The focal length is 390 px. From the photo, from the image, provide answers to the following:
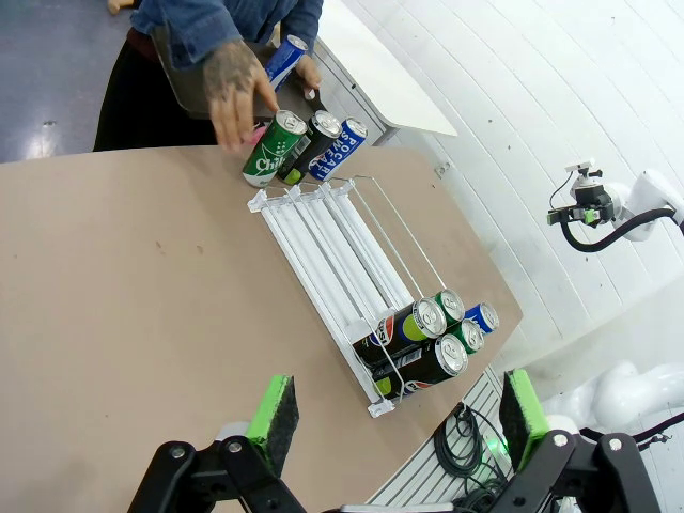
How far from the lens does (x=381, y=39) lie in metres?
2.165

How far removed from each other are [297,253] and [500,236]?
166.8cm

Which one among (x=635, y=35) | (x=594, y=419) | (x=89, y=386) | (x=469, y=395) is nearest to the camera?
(x=89, y=386)

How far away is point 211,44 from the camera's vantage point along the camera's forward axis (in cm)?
50.8

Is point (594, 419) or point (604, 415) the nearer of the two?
point (604, 415)

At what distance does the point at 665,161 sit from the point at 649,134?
149 mm

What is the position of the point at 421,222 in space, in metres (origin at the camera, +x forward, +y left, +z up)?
(0.900, -0.190, 0.090)

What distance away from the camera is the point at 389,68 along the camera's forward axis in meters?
1.522

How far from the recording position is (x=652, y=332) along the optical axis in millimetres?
1434

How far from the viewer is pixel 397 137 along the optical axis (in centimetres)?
225.0

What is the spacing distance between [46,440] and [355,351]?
1.374 feet

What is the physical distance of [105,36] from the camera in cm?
176.5

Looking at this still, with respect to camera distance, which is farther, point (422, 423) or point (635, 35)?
point (635, 35)

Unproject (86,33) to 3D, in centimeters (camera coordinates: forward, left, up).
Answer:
(168.0, 154.2, 137.5)

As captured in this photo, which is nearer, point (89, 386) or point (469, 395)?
point (89, 386)

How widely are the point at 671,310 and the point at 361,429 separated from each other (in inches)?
69.10

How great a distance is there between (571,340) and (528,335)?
0.258m

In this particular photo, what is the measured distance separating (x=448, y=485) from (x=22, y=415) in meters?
0.799

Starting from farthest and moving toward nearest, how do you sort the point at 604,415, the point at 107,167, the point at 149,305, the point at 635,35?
the point at 635,35 → the point at 604,415 → the point at 107,167 → the point at 149,305

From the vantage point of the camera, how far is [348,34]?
147.4 cm

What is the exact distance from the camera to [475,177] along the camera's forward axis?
6.567 feet

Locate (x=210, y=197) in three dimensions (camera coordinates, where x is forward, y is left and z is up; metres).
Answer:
(0.550, 0.195, 0.095)

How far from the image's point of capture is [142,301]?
0.410m
